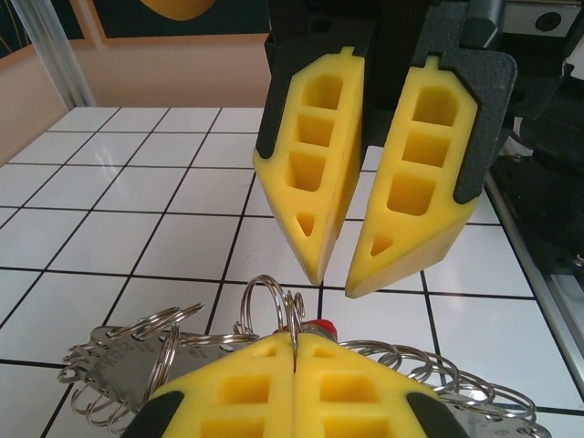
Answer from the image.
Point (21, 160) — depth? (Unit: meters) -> 0.564
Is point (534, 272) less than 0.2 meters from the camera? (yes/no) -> no
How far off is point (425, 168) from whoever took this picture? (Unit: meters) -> 0.093
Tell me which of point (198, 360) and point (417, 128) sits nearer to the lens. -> point (417, 128)
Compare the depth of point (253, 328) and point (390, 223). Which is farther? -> point (253, 328)
